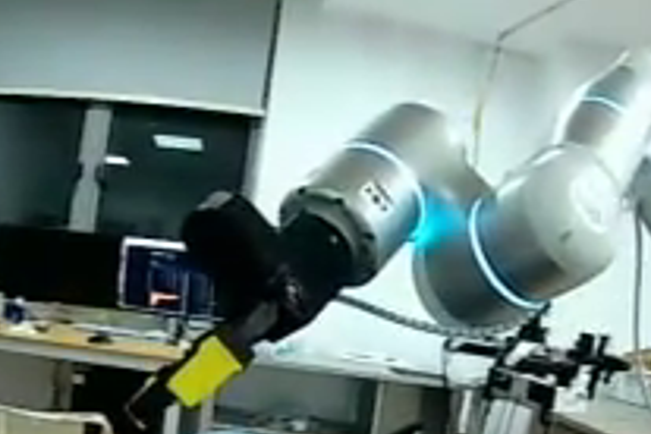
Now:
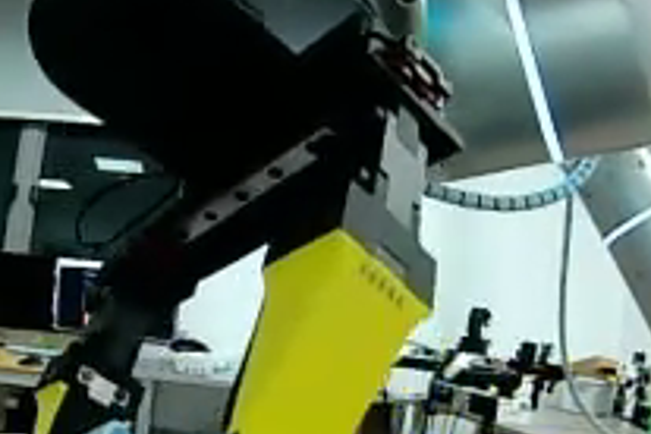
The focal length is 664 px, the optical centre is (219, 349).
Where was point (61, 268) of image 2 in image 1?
[127, 248]
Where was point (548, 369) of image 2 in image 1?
[605, 360]
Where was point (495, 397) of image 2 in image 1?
[553, 386]
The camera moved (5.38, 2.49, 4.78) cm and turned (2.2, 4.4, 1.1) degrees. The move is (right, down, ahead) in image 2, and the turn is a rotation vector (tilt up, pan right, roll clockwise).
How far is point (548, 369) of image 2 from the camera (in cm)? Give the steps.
Match in image 1: (605, 360)
Lens distortion: too large to triangulate
Estimated depth ≈ 197.9 cm
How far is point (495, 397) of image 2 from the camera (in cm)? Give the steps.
Match in image 1: (553, 386)
Lens distortion: too large to triangulate
Estimated depth ≈ 206.9 cm
